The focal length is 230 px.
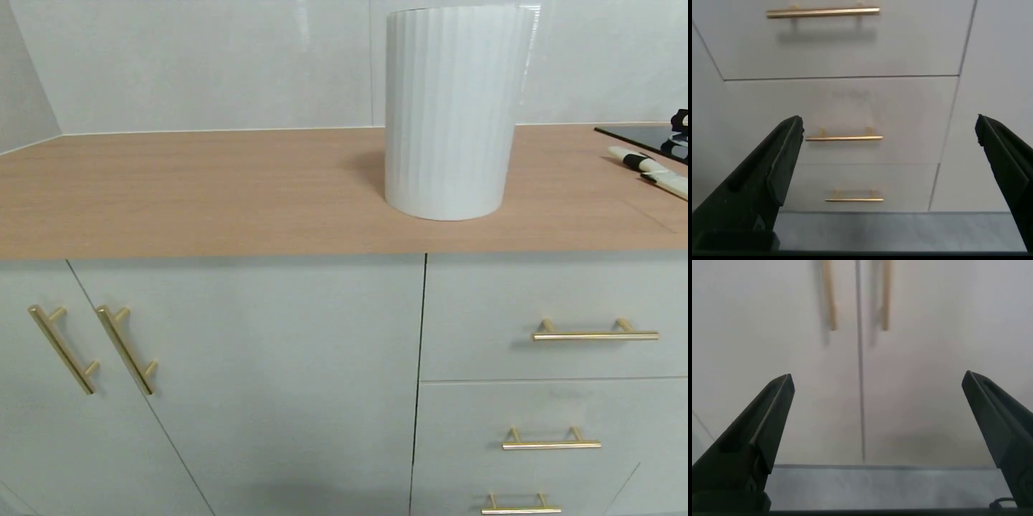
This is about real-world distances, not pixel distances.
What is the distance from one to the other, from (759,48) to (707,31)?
0.073 metres

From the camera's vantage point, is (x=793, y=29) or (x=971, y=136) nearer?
(x=793, y=29)

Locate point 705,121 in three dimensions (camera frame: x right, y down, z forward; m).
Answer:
(-0.314, -0.014, 0.476)

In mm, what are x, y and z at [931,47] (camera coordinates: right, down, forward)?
(102, -119, 337)

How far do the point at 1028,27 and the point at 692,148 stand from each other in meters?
0.693

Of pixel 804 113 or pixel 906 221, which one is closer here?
pixel 804 113

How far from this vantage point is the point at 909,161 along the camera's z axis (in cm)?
51.9

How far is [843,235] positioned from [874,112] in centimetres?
49.8

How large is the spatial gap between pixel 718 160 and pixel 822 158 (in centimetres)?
26.1

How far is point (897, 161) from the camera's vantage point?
52.1cm

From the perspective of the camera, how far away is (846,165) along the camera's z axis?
1.782 ft

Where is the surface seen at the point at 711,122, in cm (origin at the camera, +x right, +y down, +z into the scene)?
(-30.4, -1.1, 47.8)

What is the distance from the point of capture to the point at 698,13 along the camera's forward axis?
330 mm

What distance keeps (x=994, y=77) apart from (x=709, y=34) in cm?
44.3

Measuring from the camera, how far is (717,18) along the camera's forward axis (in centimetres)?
33.1

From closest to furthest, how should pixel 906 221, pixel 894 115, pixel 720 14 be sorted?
pixel 720 14 → pixel 894 115 → pixel 906 221

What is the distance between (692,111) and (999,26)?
1.806 feet

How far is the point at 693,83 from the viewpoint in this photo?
41.0 centimetres

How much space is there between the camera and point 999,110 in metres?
0.408

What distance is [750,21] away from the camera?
0.331 meters

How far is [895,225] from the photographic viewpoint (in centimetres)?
74.5

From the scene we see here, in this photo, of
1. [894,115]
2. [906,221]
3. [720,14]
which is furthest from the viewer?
[906,221]
